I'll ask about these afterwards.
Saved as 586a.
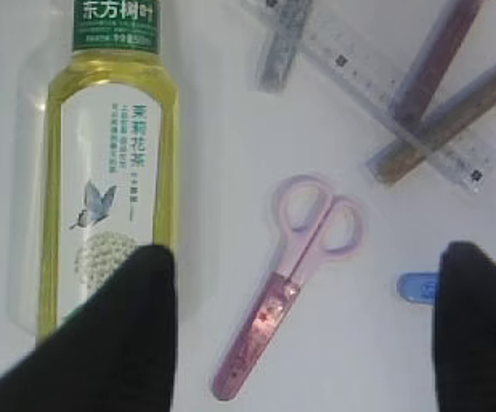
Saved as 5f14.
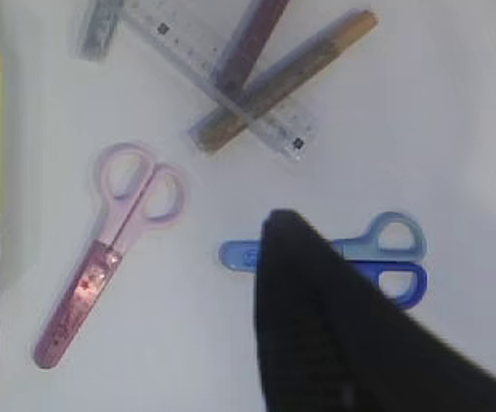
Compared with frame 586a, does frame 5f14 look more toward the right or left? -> Right
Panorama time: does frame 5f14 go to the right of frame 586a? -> Yes
